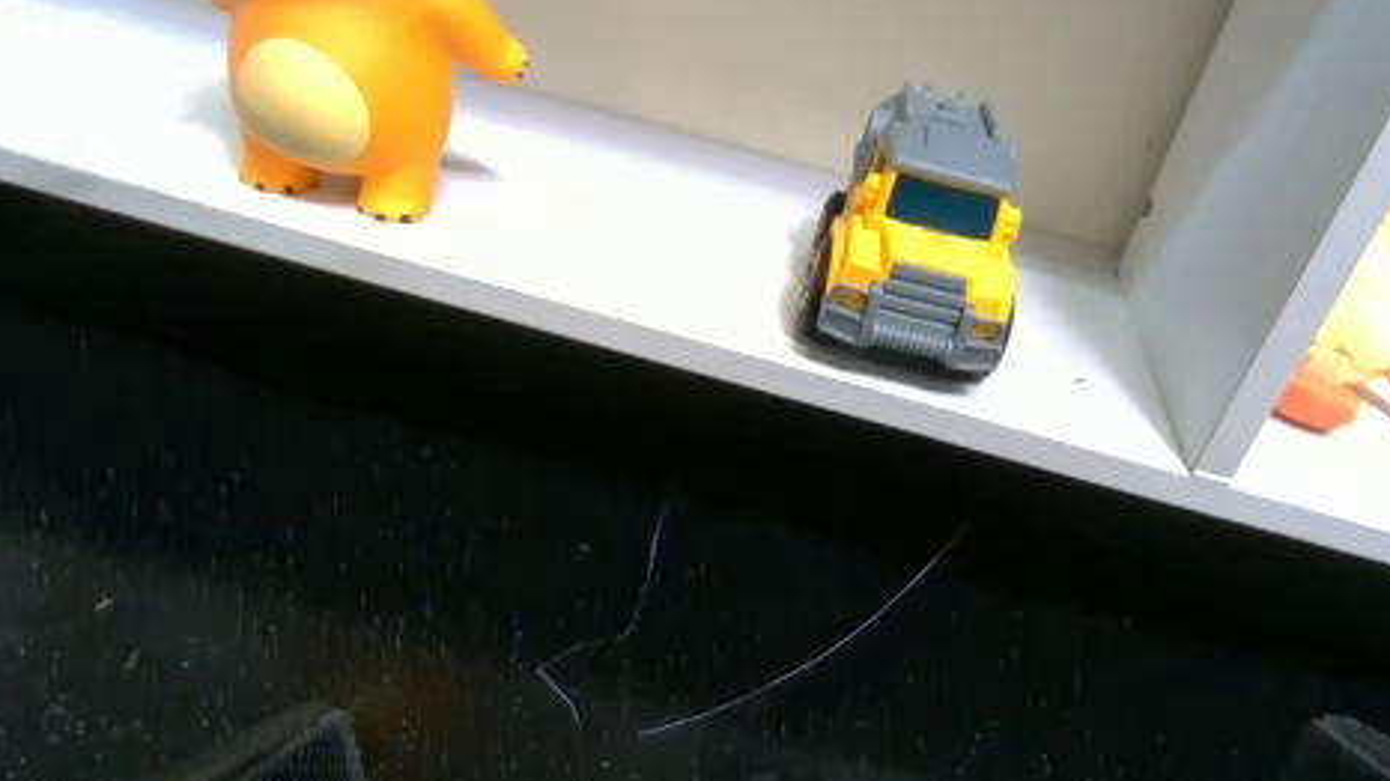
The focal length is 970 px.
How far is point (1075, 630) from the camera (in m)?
0.37
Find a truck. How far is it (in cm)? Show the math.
Location: (923, 228)
Edge pixels: (896, 354), (961, 97)
Size in pixels = √((961 - 896)² + (354 - 97)²) = 265 px
Real size ≈ 7.9 cm
Depth = focal length · real size / size in pixels = 970 · 7.9 / 265 = 28.9 cm
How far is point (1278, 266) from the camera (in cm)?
28.2
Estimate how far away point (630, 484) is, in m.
0.39
